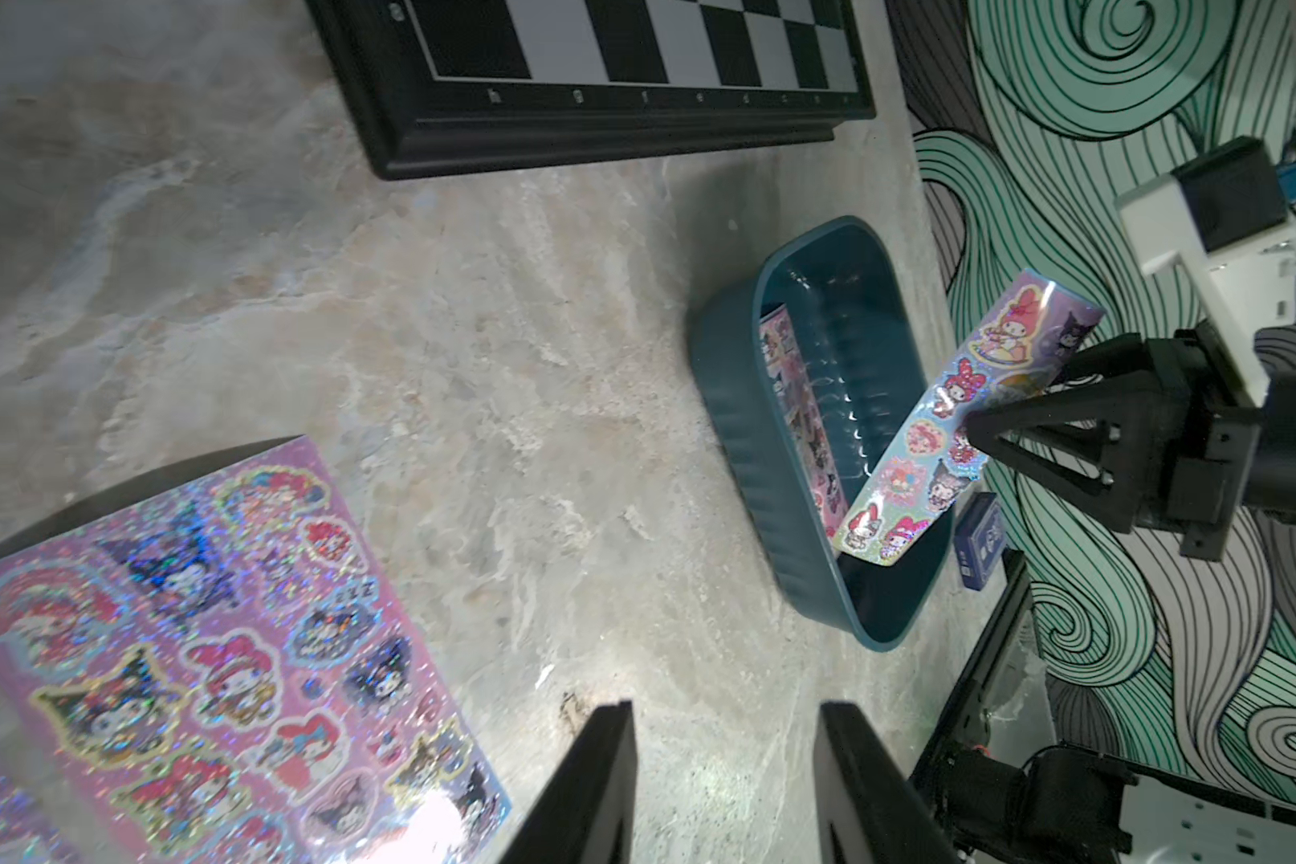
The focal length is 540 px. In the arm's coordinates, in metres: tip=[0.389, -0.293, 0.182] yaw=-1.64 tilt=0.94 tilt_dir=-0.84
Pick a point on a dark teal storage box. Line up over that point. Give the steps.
Dark teal storage box: pixel (829, 277)
Where the gripper would land: (431, 602)
Gap right in the picture ≈ 0.246 m
Gap up in the picture ≈ 0.189 m
Picture right, in the arm's axes = (cos(yaw), sin(yaw)) = (cos(-1.64), sin(-1.64)) = (-0.069, -0.998)
Picture up, in the arm's axes = (-sin(yaw), cos(yaw)) = (0.998, -0.069)
Move = gap right * picture right + gap up * picture up = 0.246 * (-0.069, -0.998) + 0.189 * (0.998, -0.069) = (0.172, -0.259) m
Goal = tip + move = (0.389, -0.293) + (0.172, -0.259) = (0.561, -0.552) m
Distance to move = sqrt(0.172^2 + (-0.259)^2) = 0.311 m
Already lined up (within 0.02 m)? 0.311 >= 0.02, so no
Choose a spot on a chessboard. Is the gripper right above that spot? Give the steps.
Chessboard: pixel (519, 46)
Where the gripper would land: (431, 602)
Gap right in the picture ≈ 0.006 m
Gap up in the picture ≈ 0.209 m
Picture right, in the arm's axes = (cos(yaw), sin(yaw)) = (cos(-1.64), sin(-1.64)) = (-0.069, -0.998)
Picture up, in the arm's axes = (-sin(yaw), cos(yaw)) = (0.998, -0.069)
Move = gap right * picture right + gap up * picture up = 0.006 * (-0.069, -0.998) + 0.209 * (0.998, -0.069) = (0.208, -0.020) m
Goal = tip + move = (0.389, -0.293) + (0.208, -0.020) = (0.597, -0.313) m
Distance to move = sqrt(0.208^2 + (-0.020)^2) = 0.209 m
Lined up (within 0.02 m)? 0.209 >= 0.02, so no
